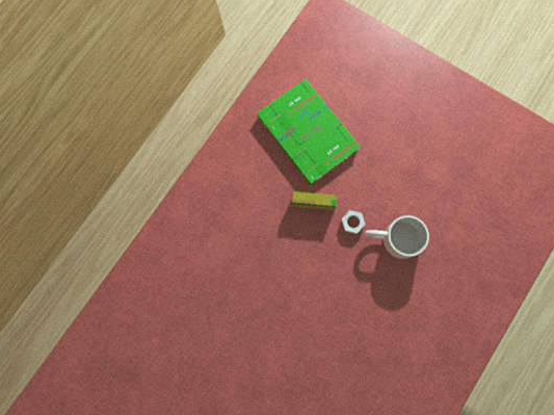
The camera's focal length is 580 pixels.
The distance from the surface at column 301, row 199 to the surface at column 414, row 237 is 22.5 centimeters.
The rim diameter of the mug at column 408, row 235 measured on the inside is 6.6 centimeters.
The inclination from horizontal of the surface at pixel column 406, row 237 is 0°.
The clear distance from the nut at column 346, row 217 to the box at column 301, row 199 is 2.1 centimeters.
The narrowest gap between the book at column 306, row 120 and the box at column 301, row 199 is 2.2 centimeters.
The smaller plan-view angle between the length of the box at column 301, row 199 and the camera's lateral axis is 6°.
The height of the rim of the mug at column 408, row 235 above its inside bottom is 6.2 centimeters.
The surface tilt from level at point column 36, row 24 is 90°.
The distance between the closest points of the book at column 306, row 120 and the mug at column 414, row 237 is 13.3 centimeters.
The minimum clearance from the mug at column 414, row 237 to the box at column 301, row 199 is 6.9 centimeters.
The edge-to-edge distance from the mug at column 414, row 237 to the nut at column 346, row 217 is 1.3 centimeters.
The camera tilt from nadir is 10°.
